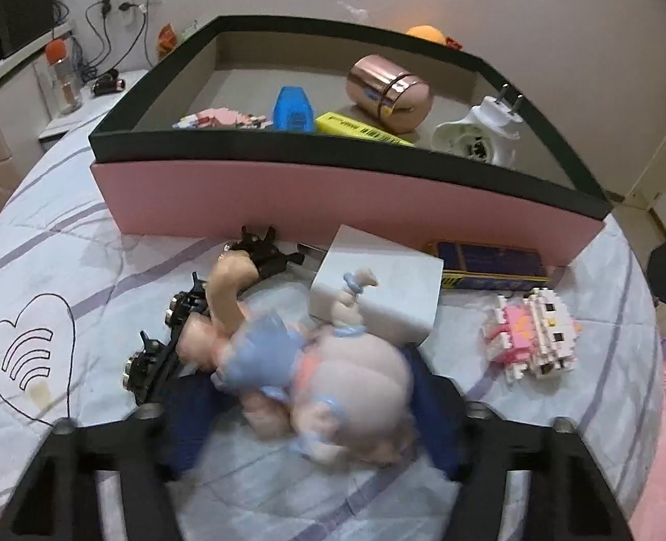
Input: I need the actual distance from point 259,504 to point 130,388, not the on-screen one. Answer in centimetres. Digits only.
Output: 6.2
Input: Say the depth of point 130,388. Answer in centimetres. Digits only.
Output: 9.2
Input: Is point 414,470 more in the foreground than point 167,272?
Output: yes
Input: I'd like the distance from the camera to point 260,53. Answer in centimetres. Digits only.
Output: 25.6
Input: How far from the camera would you say point 197,473 is in centimetres? Digits only.
Output: 8.6
Input: Say how far point 197,473 is from point 480,229. Answer in centimetres. Digits only.
Output: 16.4
Input: Would point 480,229 be farther from the viewpoint than point 259,504?
Output: yes
